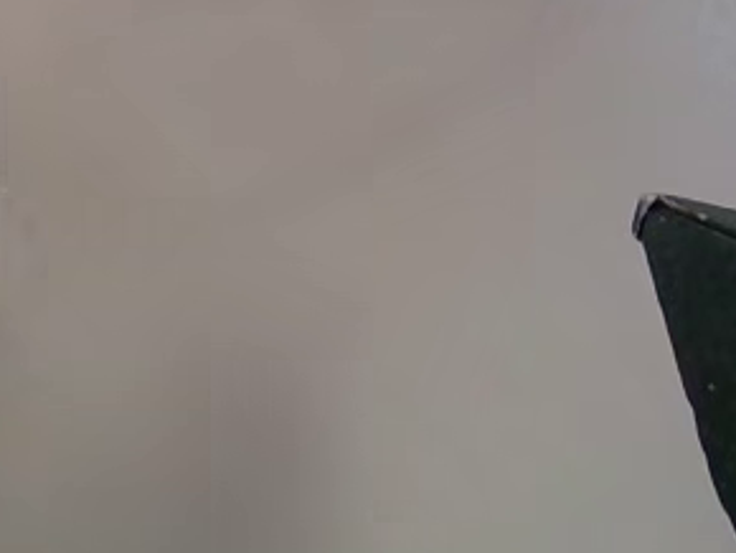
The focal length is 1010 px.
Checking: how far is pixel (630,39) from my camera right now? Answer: That's 0.243 m.
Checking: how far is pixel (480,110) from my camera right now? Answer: It's 0.220 m away.
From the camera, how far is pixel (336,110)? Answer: That's 0.209 m.
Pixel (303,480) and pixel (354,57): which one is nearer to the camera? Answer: Pixel (303,480), I think.
